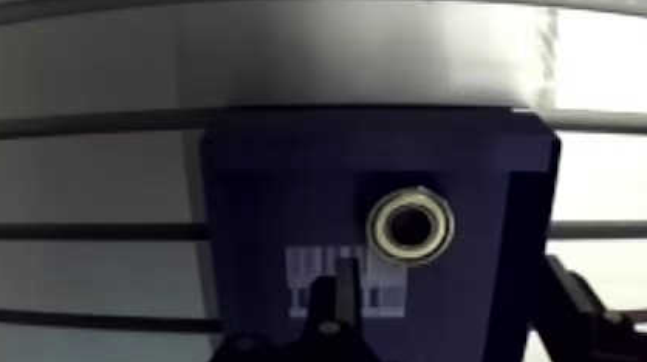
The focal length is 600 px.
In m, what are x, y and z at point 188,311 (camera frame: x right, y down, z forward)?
(-0.063, 0.060, 0.265)

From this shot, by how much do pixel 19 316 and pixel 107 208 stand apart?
0.309ft

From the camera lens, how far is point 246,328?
25.6cm

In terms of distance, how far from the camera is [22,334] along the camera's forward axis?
0.28 m

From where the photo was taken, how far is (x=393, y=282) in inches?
9.71

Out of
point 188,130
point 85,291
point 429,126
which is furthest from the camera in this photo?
point 85,291

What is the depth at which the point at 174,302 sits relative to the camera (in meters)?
0.26

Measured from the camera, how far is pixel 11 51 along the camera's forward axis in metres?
0.22

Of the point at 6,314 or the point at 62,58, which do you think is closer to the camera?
the point at 62,58

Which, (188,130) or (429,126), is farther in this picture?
(188,130)

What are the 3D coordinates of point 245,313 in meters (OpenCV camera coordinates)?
(-0.033, 0.056, 0.247)

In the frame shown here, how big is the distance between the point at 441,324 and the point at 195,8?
169 millimetres

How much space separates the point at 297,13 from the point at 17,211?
0.503ft

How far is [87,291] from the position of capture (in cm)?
26.3

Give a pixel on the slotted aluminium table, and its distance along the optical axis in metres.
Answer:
(47, 75), 0.221 metres

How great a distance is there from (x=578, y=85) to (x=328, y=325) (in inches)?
5.86

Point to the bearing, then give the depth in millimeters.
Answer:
(410, 223), 232 millimeters

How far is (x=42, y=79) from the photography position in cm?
22.2

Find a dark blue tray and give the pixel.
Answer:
(259,169)

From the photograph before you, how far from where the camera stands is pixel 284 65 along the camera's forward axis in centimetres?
21.9
